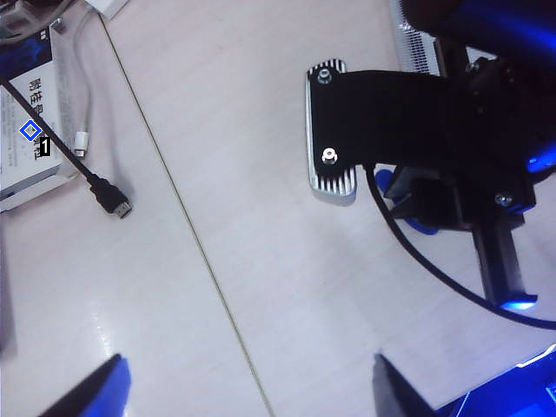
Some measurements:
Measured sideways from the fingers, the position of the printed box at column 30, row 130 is 9.5 in to the left.
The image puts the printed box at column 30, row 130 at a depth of 15.2 in.
